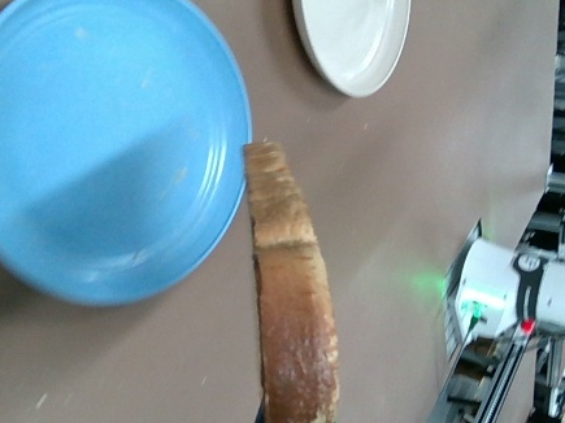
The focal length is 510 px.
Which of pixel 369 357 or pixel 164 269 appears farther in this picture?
pixel 369 357

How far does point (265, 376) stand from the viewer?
0.112m

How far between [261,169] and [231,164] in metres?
0.244

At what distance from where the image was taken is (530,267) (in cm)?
89.1

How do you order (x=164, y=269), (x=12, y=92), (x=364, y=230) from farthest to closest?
1. (x=364, y=230)
2. (x=164, y=269)
3. (x=12, y=92)

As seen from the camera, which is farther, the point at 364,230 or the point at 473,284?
the point at 473,284

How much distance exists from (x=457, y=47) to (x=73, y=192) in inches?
25.79

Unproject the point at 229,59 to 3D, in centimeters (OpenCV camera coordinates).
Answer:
(-3.8, -11.2, 37.9)

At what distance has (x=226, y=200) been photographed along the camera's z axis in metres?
0.400

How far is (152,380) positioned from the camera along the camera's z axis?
1.318 feet

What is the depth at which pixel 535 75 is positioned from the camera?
1195 mm

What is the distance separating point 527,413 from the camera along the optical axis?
2.092 m

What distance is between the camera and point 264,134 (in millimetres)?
459

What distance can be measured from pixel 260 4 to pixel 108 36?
0.153 metres

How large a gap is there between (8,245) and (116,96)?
113 mm

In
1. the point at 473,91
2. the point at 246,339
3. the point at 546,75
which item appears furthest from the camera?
the point at 546,75

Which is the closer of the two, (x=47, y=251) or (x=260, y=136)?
(x=47, y=251)

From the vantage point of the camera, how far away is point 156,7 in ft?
1.104

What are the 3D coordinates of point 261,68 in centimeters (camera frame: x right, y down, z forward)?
(-1.7, -12.4, 44.3)

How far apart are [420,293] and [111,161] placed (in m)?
0.616

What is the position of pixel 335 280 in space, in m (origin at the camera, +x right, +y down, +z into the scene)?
(0.065, 0.083, 0.597)

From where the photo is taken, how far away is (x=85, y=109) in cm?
32.0

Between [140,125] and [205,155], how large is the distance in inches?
2.26
